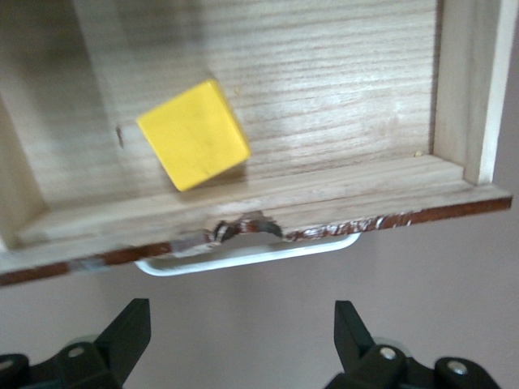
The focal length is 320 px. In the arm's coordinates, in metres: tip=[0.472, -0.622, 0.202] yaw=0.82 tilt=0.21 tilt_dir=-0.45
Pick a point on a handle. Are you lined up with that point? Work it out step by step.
Handle: pixel (243, 255)
Going straight down, the gripper lands at: (241, 256)
Gap right in the image ≈ 0.002 m
Gap up in the image ≈ 0.001 m
Image right, in the arm's axes = (cos(yaw), sin(yaw)) = (cos(0.82), sin(0.82)) = (0.682, 0.731)
Image up, in the arm's axes = (-sin(yaw), cos(yaw)) = (-0.731, 0.682)
Move = gap right · image right + gap up · image up = 0.002 · (0.682, 0.731) + 0.001 · (-0.731, 0.682) = (0.001, 0.002) m
Target = tip + move = (0.472, -0.622) + (0.001, 0.002) = (0.473, -0.620) m
Length of the move = √(0.001² + 0.002²) = 0.002 m
Lined up (within 0.02 m)? 0.002 < 0.02, so yes
